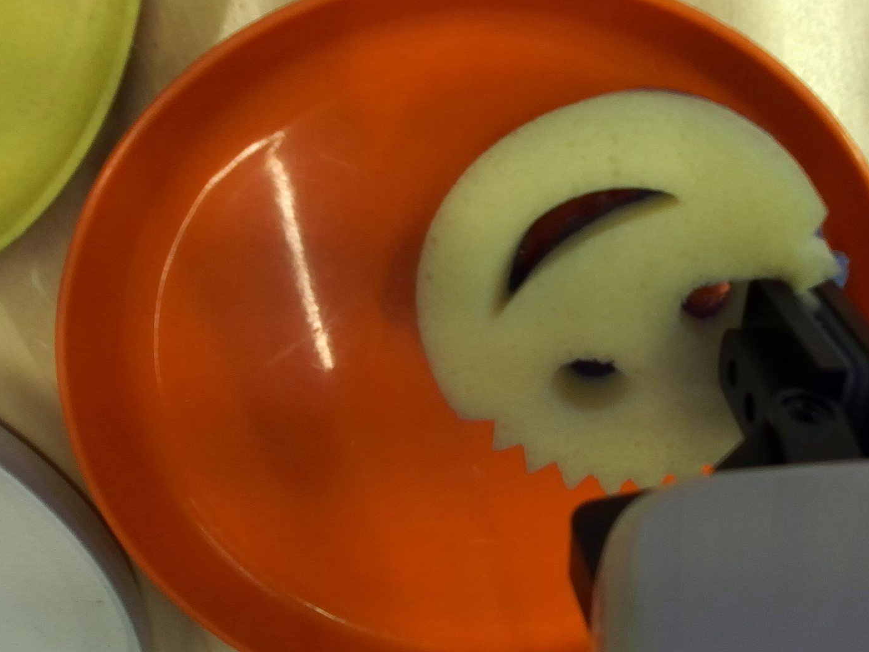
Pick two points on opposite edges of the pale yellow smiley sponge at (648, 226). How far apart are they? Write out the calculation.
True size ≈ 9.6 cm
Edge pixels: (515, 446), (722, 106)
Apparent size = √((722 − 515)² + (446 − 106)²) = 398 px
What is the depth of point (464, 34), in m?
0.17
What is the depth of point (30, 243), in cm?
19.3
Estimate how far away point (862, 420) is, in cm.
11.8
